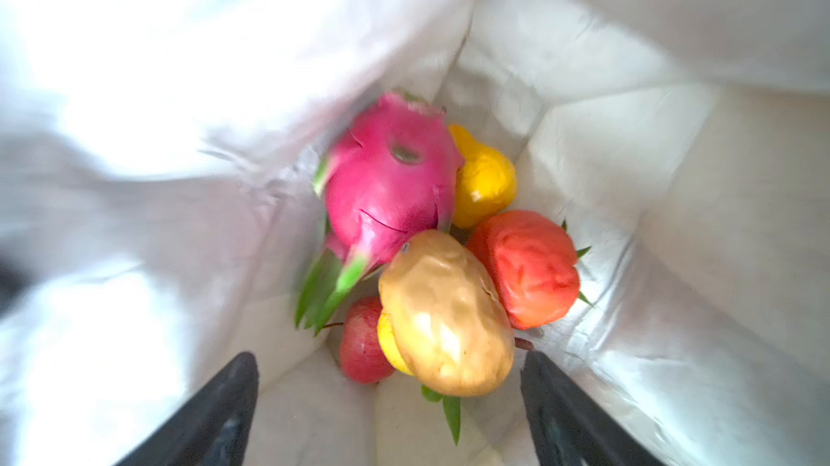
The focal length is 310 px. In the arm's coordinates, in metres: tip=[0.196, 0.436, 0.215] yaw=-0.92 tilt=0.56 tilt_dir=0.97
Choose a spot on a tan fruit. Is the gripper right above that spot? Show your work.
Tan fruit: at (444, 314)
Going straight down, the gripper lands at: (409, 308)
Gap right in the picture: about 0.017 m
Gap up in the picture: about -0.002 m
Picture right, in the arm's axes = (cos(yaw), sin(yaw)) = (cos(-0.92), sin(-0.92)) = (0.606, -0.796)
Picture up, in the arm's axes = (-sin(yaw), cos(yaw)) = (0.796, 0.606)
Move = gap right * picture right + gap up * picture up = 0.017 * (0.606, -0.796) + (-0.002) * (0.796, 0.606) = (0.009, -0.015) m
New position = tip + move = (0.196, 0.436) + (0.009, -0.015) = (0.205, 0.421) m
Distance to move = sqrt(0.009^2 + (-0.015)^2) = 0.017 m
Lined up (within 0.02 m)? 0.017 < 0.02, so yes
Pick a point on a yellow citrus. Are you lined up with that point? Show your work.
Yellow citrus: at (483, 179)
Going straight down, the gripper lands at: (409, 308)
Gap right in the picture: about 0.044 m
Gap up in the picture: about 0.067 m
Picture right, in the arm's axes = (cos(yaw), sin(yaw)) = (cos(-0.92), sin(-0.92)) = (0.606, -0.796)
Picture up, in the arm's axes = (-sin(yaw), cos(yaw)) = (0.796, 0.606)
Move = gap right * picture right + gap up * picture up = 0.044 * (0.606, -0.796) + 0.067 * (0.796, 0.606) = (0.080, 0.006) m
New position = tip + move = (0.196, 0.436) + (0.080, 0.006) = (0.276, 0.442) m
Distance to move = sqrt(0.080^2 + 0.006^2) = 0.080 m
Lined up (within 0.02 m)? 0.080 >= 0.02, so no
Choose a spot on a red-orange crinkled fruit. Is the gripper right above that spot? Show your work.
Red-orange crinkled fruit: at (527, 266)
Going straight down, the gripper lands at: (409, 308)
Gap right in the picture: about 0.064 m
Gap up in the picture: about 0.014 m
Picture right, in the arm's axes = (cos(yaw), sin(yaw)) = (cos(-0.92), sin(-0.92)) = (0.606, -0.796)
Picture up, in the arm's axes = (-sin(yaw), cos(yaw)) = (0.796, 0.606)
Move = gap right * picture right + gap up * picture up = 0.064 * (0.606, -0.796) + 0.014 * (0.796, 0.606) = (0.050, -0.042) m
New position = tip + move = (0.196, 0.436) + (0.050, -0.042) = (0.246, 0.394) m
Distance to move = sqrt(0.050^2 + (-0.042)^2) = 0.065 m
Lined up (within 0.02 m)? 0.065 >= 0.02, so no
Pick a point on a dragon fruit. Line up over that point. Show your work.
Dragon fruit: at (387, 179)
Going straight down, the gripper lands at: (409, 308)
Gap right in the picture: about -0.013 m
Gap up in the picture: about 0.062 m
Picture right, in the arm's axes = (cos(yaw), sin(yaw)) = (cos(-0.92), sin(-0.92)) = (0.606, -0.796)
Picture up, in the arm's axes = (-sin(yaw), cos(yaw)) = (0.796, 0.606)
Move = gap right * picture right + gap up * picture up = -0.013 * (0.606, -0.796) + 0.062 * (0.796, 0.606) = (0.041, 0.048) m
New position = tip + move = (0.196, 0.436) + (0.041, 0.048) = (0.237, 0.484) m
Distance to move = sqrt(0.041^2 + 0.048^2) = 0.063 m
Lined up to begin with (within 0.02 m)? 0.063 >= 0.02, so no
